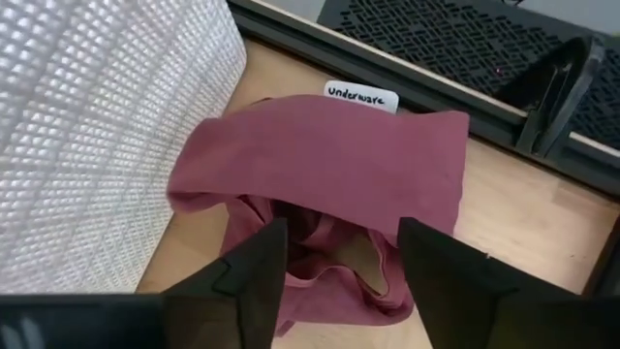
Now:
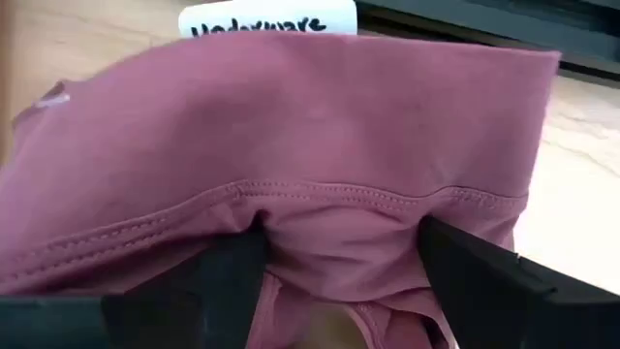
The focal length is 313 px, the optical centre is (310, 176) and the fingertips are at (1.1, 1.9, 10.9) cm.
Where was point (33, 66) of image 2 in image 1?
[248, 89]
